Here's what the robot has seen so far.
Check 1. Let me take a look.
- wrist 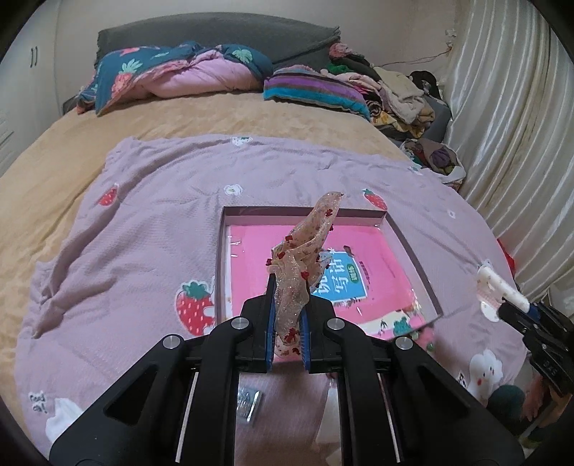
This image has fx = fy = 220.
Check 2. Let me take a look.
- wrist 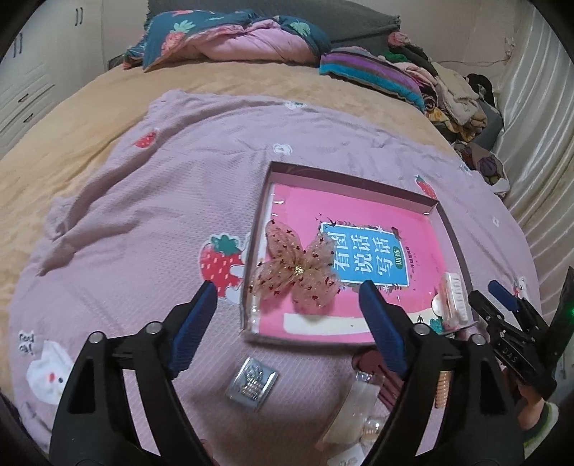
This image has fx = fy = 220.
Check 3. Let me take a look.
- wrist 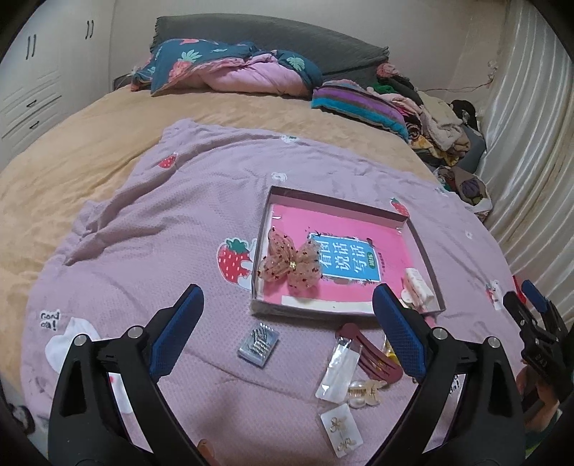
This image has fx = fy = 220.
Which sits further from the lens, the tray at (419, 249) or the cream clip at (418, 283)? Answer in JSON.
{"estimate": "tray"}
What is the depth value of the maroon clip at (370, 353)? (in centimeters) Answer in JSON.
{"estimate_cm": 23.6}
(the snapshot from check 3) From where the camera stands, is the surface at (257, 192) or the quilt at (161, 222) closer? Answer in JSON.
{"estimate": "quilt at (161, 222)"}
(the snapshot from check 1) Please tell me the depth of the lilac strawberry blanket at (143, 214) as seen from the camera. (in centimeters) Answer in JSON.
{"estimate_cm": 29.7}
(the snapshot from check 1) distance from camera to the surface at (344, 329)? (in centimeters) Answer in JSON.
{"estimate_cm": 7.2}
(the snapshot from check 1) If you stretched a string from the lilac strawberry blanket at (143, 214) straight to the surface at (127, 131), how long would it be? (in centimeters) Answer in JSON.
{"estimate_cm": 53.3}
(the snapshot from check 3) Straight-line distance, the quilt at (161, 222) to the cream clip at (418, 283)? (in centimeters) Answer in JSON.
{"estimate_cm": 41.5}
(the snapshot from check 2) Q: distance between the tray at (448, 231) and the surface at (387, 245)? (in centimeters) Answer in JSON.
{"estimate_cm": 13.0}
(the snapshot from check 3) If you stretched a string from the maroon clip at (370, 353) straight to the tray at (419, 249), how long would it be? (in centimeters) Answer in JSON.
{"estimate_cm": 23.8}
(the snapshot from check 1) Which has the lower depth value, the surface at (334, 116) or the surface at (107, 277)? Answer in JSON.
{"estimate": "surface at (107, 277)"}
